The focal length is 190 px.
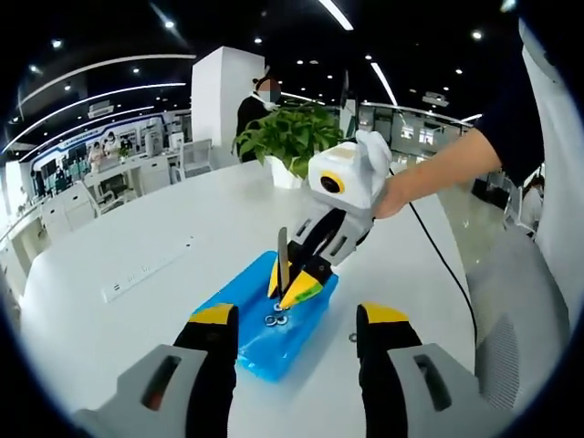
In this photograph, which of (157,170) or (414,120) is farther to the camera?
(414,120)

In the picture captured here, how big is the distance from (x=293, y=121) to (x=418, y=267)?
1.872 ft

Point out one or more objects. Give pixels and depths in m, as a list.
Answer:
- standing person (256, 113): 1.417 m
- leafy plant (292, 137): 0.567 m

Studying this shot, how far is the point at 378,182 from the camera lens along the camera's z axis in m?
0.178

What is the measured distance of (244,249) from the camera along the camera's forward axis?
1.278 ft

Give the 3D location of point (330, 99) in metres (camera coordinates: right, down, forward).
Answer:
(0.952, -3.312, 4.475)

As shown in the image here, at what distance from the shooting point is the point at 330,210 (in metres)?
0.223

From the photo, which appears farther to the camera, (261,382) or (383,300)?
(383,300)

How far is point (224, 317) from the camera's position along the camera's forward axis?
3.38 inches

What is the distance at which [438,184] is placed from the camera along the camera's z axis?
20.9cm

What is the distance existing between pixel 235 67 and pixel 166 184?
7.223 feet

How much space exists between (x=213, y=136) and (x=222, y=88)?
83.3 centimetres

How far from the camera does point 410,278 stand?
30.5 cm

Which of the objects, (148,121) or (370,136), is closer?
(370,136)

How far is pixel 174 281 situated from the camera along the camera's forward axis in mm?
288

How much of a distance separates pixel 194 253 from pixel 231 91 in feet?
10.378

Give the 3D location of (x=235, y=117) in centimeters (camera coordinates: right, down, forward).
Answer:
(-100.4, -172.0, 279.2)

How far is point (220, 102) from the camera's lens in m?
2.443
